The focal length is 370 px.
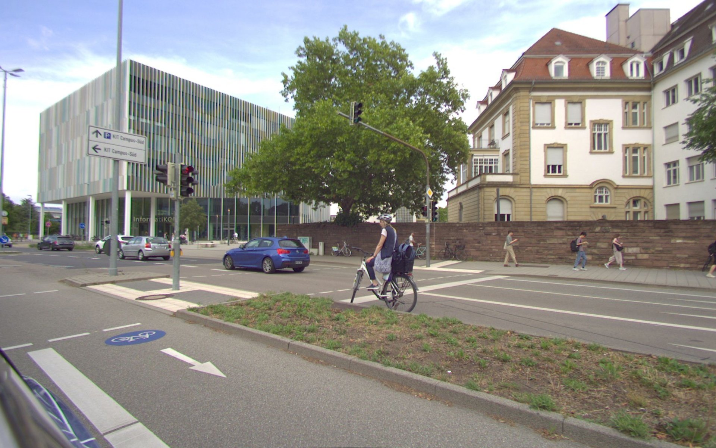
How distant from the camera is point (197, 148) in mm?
67262

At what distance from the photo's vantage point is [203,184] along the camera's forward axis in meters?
68.2

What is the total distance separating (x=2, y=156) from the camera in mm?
29594

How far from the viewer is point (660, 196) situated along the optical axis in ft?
106

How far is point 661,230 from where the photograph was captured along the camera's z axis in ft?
56.5

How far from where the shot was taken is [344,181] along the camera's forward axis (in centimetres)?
2245

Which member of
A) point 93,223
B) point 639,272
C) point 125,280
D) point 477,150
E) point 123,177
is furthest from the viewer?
point 93,223

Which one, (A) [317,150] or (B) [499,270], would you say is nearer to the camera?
(B) [499,270]

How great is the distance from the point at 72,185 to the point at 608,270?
8452 centimetres

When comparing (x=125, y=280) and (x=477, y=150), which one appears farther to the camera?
(x=477, y=150)

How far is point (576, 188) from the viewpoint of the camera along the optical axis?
1316 inches

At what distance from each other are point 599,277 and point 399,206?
14455 millimetres

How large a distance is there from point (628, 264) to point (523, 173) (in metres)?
17.3

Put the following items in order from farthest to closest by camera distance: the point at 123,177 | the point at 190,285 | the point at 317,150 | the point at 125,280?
1. the point at 123,177
2. the point at 317,150
3. the point at 125,280
4. the point at 190,285

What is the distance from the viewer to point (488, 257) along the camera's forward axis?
69.7 ft

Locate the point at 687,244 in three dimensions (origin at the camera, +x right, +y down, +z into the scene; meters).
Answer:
(15.11, 0.96, 16.81)

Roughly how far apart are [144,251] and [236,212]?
159ft

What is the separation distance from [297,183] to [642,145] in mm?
31186

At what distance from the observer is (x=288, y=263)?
1360cm

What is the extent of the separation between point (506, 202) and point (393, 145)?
62.2 feet

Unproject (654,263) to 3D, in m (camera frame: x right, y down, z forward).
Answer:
(14.06, 1.84, 17.31)

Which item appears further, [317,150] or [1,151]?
[1,151]

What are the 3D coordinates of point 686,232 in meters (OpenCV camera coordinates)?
(15.11, 0.40, 16.81)
